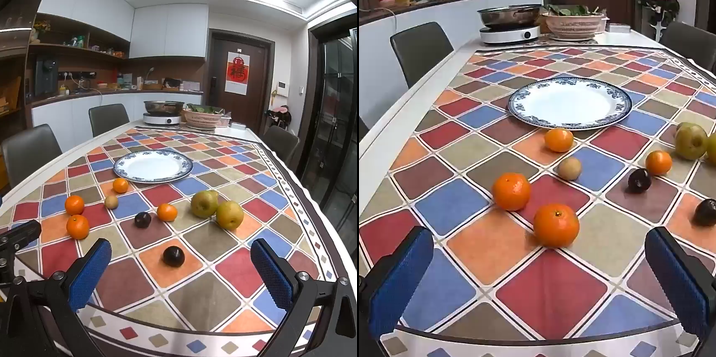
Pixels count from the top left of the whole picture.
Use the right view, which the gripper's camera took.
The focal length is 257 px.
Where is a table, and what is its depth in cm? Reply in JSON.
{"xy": [442, 68], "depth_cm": 73.9}
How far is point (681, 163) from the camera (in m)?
0.309
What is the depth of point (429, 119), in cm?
44.9
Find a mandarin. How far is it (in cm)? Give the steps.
Position in the image: (555, 225)
Endpoints: (533, 226), (579, 226)
Apparent size = 579 - 533 = 46 px
Physical size: about 4.1 cm
Distance = focal length * physical size / apparent size = 257 * 4.1 / 46 = 22.9 cm
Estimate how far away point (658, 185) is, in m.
0.279
